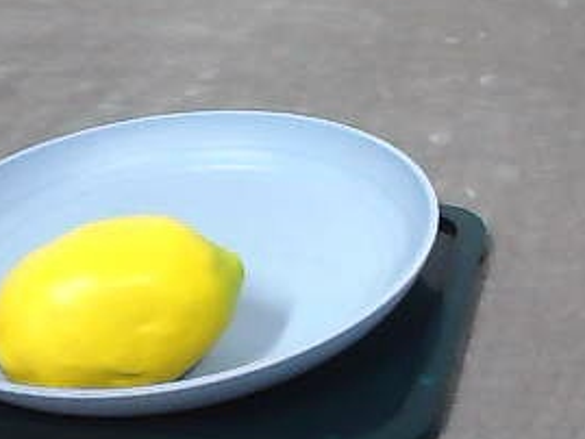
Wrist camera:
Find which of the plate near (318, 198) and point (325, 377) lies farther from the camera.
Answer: Looks like the plate near (318, 198).
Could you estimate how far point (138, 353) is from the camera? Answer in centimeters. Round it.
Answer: It's about 31 cm away.
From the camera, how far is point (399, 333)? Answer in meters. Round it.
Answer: I'd estimate 0.35 m.
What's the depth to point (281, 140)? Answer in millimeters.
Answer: I'd say 449 mm.
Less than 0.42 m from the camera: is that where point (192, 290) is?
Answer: yes
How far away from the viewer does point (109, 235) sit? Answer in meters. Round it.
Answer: 0.32 m, roughly.
